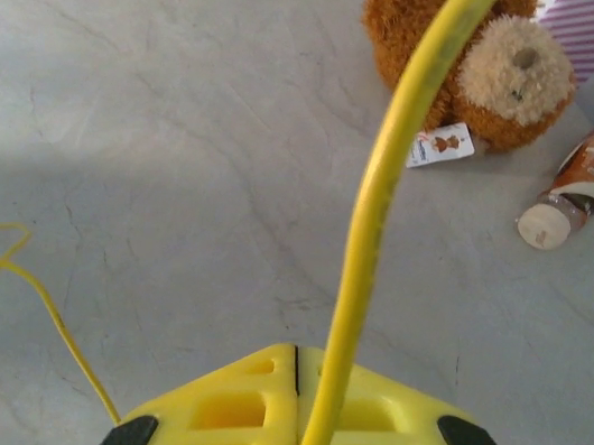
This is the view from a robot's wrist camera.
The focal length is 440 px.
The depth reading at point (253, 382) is 7.6 cm.
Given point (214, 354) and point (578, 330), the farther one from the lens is point (578, 330).
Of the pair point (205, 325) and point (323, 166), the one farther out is point (323, 166).
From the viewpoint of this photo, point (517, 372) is 29.4 cm away.
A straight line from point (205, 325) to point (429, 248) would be 17.0 cm long.
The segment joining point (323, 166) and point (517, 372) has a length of 19.7 cm.
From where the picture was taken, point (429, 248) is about 32.8 cm away.
